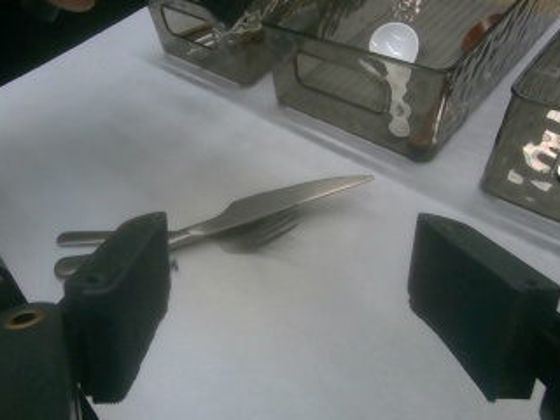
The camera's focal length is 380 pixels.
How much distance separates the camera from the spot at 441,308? approximately 0.092 m
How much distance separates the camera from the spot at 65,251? approximately 0.277 m
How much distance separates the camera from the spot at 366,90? approximately 0.269 m
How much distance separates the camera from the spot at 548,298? approximately 0.070 m
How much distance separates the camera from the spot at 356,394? approximately 0.194 m
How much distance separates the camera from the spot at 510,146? approximately 0.226 m
